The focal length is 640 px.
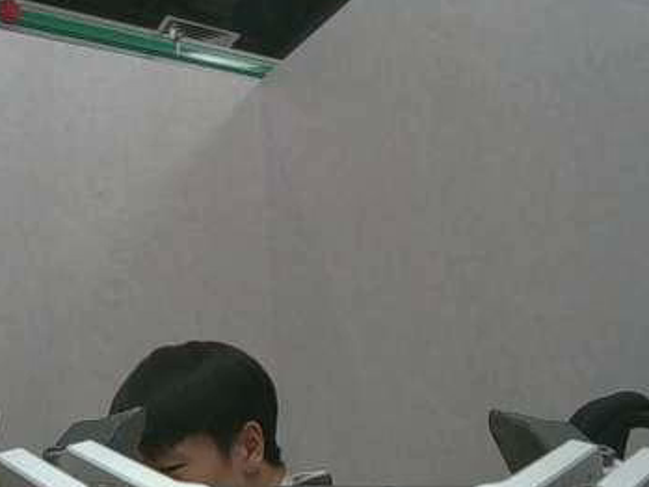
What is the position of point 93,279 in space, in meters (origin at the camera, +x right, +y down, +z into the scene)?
(-0.505, 0.079, 1.383)

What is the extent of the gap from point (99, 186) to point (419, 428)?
0.85 meters

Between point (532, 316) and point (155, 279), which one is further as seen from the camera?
point (155, 279)

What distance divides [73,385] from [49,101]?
0.63 m

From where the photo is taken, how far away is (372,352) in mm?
1276

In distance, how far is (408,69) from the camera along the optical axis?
1.23 meters

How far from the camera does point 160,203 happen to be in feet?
4.84

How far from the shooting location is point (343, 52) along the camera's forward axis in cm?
137.9

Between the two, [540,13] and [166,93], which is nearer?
[540,13]

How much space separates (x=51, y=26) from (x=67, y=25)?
3.49 inches

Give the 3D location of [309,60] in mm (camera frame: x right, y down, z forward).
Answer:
(-35, -420, 1467)

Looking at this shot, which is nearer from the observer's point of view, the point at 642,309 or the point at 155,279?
the point at 642,309

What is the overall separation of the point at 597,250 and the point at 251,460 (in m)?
0.57

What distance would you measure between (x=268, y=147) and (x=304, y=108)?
153 millimetres

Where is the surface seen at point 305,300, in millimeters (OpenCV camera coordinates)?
(-43, 126, 1444)

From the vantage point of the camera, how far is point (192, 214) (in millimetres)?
1505

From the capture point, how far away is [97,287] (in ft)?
4.54

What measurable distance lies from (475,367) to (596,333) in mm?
217

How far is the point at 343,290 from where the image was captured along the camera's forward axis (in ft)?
4.42

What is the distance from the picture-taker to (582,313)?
37.52 inches

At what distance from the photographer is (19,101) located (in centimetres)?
136.7
